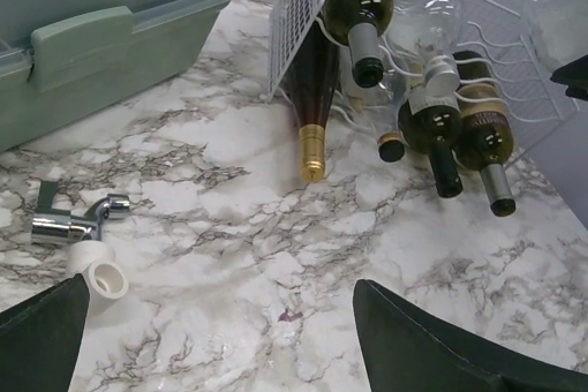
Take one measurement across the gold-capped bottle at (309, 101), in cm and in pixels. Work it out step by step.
Actual size ≈ 5.2 cm
Endpoints: (289, 98), (331, 105)
Size in the image = √((331 − 289)² + (105 − 98)²) = 43 px
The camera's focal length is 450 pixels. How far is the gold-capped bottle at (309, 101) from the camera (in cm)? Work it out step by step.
Depth = focal length × actual size ÷ size in the image = 450 × 5.2 ÷ 43 = 54.4 cm
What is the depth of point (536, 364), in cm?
8.1
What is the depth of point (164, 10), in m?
0.416
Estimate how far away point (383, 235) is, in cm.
53.5
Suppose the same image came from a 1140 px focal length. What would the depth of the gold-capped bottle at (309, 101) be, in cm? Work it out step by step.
Depth = focal length × actual size ÷ size in the image = 1140 × 5.2 ÷ 43 = 137.9 cm
